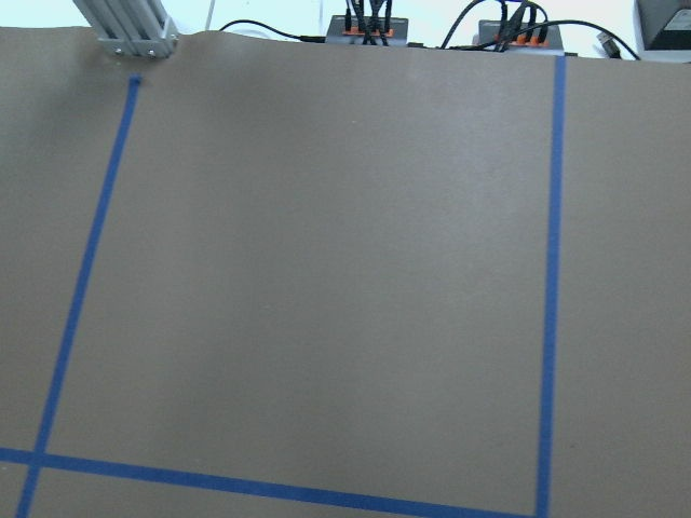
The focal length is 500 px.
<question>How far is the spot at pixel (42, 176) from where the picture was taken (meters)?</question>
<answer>0.457 meters.</answer>
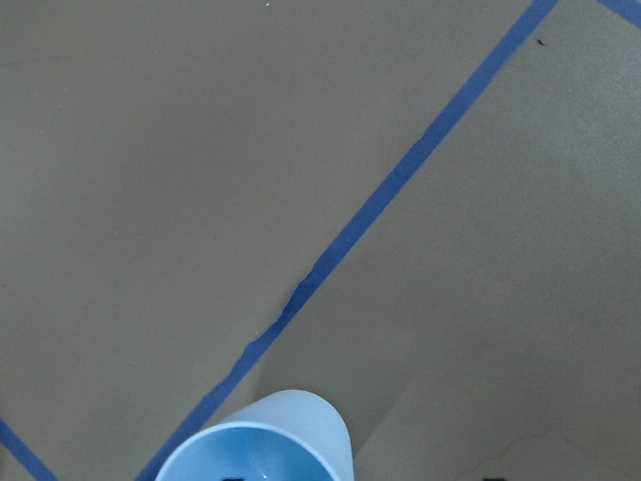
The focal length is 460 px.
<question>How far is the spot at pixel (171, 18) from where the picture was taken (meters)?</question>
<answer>0.272 meters.</answer>
